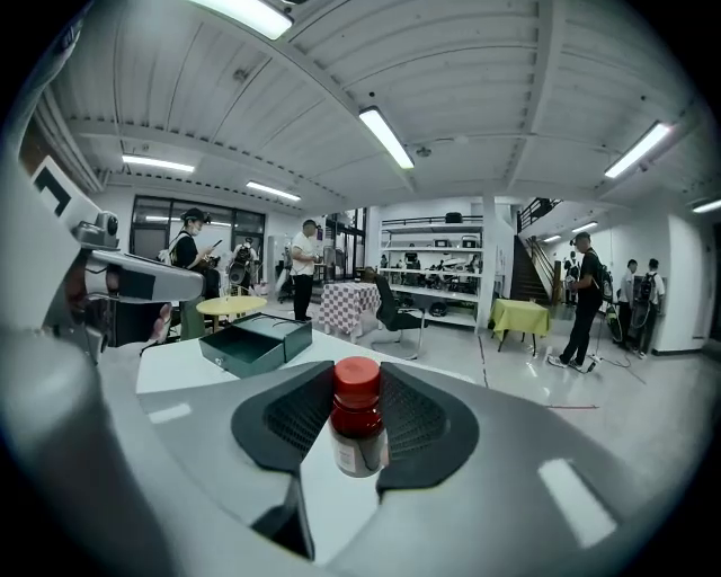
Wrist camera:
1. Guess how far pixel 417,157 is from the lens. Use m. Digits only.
2.32
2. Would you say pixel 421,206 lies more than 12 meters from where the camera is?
no
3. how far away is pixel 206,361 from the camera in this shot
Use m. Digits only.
0.36
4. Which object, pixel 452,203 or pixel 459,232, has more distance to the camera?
pixel 452,203
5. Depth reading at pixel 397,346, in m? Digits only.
2.19
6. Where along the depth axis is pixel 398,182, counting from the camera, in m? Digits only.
3.28
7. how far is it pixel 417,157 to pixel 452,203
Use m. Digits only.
5.09
